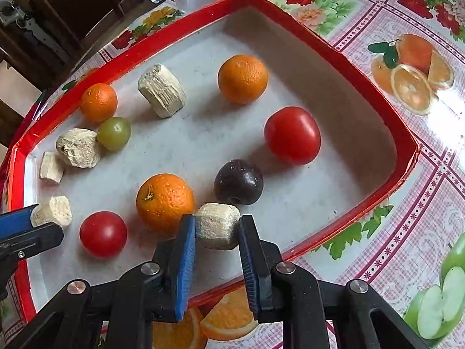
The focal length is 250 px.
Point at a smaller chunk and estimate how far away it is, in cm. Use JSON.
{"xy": [217, 225], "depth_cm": 11.8}
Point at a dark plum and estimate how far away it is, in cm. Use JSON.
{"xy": [237, 181], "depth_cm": 13.0}
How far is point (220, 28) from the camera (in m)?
0.214
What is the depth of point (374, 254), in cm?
11.2
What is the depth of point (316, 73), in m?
0.161
